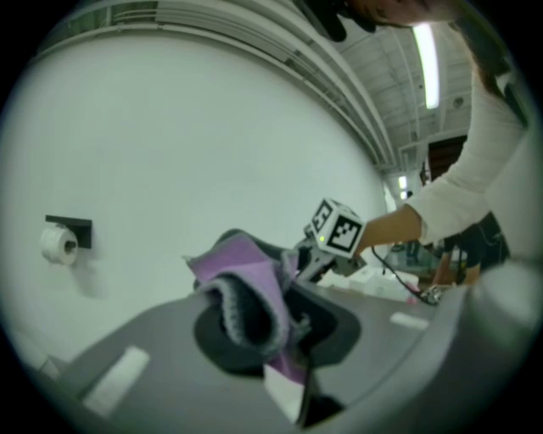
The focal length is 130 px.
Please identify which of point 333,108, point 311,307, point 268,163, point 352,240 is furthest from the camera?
point 333,108

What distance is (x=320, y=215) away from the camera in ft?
0.698

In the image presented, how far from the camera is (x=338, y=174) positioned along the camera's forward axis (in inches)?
43.56

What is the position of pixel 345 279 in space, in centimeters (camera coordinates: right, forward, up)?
(60.0, 90.0, -51.4)

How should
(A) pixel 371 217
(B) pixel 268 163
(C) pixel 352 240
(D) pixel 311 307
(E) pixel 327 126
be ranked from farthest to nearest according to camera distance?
1. (A) pixel 371 217
2. (E) pixel 327 126
3. (B) pixel 268 163
4. (C) pixel 352 240
5. (D) pixel 311 307

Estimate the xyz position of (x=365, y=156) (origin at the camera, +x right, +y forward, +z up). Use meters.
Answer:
(1.709, 1.916, 1.114)

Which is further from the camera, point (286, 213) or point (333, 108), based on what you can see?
point (333, 108)

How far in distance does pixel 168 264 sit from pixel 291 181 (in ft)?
2.288

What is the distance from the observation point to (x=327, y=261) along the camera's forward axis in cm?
19.6

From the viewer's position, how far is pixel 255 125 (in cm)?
61.0

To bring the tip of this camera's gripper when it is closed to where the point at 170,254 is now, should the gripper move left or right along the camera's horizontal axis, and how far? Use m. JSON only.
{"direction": "left", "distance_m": 0.357}

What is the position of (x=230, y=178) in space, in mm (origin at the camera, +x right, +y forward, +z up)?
(-177, 511, 162)

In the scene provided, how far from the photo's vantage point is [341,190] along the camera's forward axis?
109.4 cm

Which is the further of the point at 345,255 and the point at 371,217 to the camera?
the point at 371,217

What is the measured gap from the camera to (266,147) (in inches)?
25.14

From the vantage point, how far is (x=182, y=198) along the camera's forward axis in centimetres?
40.0

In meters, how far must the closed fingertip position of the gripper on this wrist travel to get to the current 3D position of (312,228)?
0.136

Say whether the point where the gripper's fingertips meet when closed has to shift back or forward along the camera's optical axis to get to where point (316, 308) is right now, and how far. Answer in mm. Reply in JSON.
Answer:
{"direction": "back", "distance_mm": 45}

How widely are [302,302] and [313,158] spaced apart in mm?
981

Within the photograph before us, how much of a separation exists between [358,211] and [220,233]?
1477 mm

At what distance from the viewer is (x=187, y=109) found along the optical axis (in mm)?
402

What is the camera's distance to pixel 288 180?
2.316ft

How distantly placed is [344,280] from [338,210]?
1.025 meters

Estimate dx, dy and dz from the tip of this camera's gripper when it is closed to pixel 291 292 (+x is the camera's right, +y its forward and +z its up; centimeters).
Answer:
(0.7, -1.9, -0.7)

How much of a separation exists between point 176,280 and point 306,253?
0.443 meters

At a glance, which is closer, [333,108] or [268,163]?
[268,163]

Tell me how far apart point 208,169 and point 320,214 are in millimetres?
455
